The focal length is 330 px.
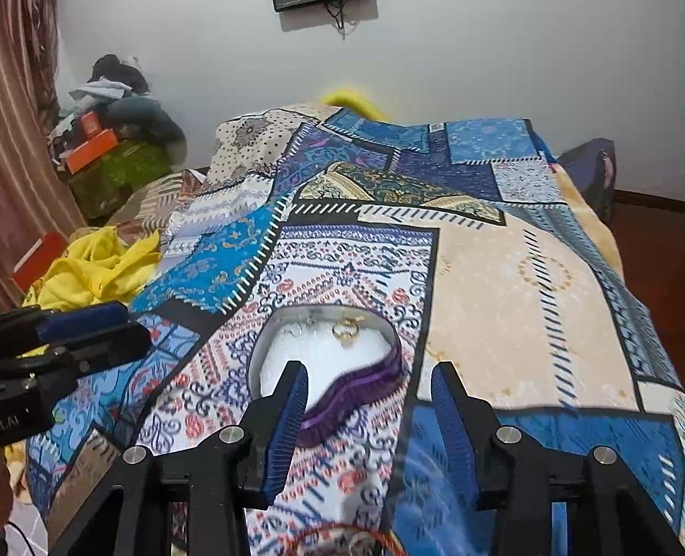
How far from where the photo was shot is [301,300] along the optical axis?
0.991ft

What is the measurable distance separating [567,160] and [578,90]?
0.353 m

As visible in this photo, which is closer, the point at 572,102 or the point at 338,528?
the point at 338,528

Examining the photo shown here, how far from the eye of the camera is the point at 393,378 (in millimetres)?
202

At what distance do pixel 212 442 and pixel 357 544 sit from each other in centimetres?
12.1

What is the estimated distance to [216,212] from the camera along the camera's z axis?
595mm

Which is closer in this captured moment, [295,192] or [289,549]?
[289,549]

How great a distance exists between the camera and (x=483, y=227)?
1.089 ft

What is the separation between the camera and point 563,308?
231mm

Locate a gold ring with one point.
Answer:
[347, 329]

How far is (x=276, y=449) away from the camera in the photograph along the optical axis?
0.077 meters

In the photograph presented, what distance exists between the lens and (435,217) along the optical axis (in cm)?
33.8

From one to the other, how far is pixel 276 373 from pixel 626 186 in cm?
193.8

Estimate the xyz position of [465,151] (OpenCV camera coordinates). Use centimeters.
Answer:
(25.9, -27.4, 64.9)

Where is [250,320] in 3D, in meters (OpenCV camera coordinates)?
(-0.083, 0.037, 0.292)

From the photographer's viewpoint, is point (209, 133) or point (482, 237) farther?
point (209, 133)

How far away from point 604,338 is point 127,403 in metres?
0.367

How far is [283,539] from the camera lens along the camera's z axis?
0.447 ft
